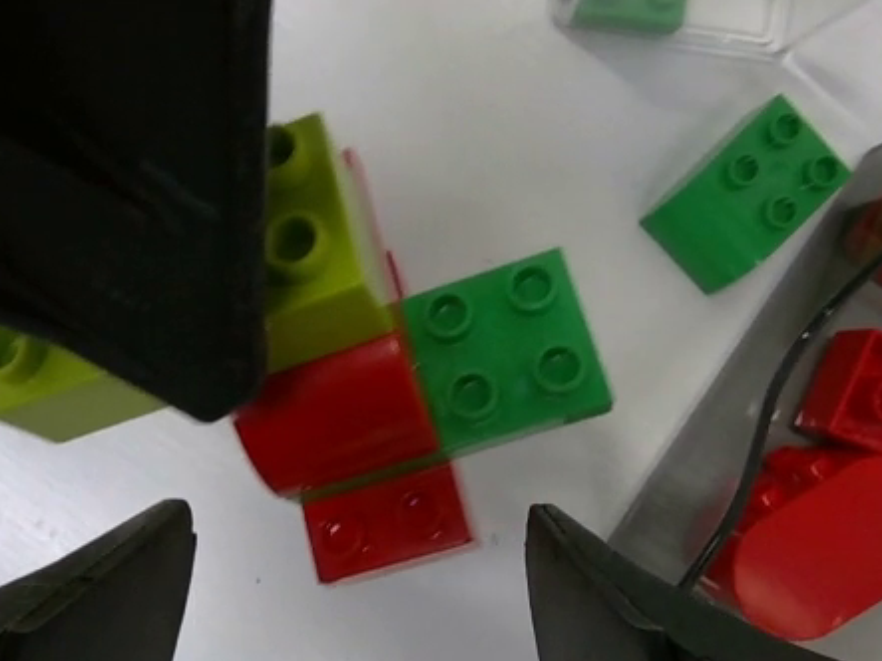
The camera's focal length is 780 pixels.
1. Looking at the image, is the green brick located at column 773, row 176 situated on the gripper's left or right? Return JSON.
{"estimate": "right"}
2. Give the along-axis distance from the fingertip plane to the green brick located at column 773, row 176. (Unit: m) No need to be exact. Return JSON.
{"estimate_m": 0.11}
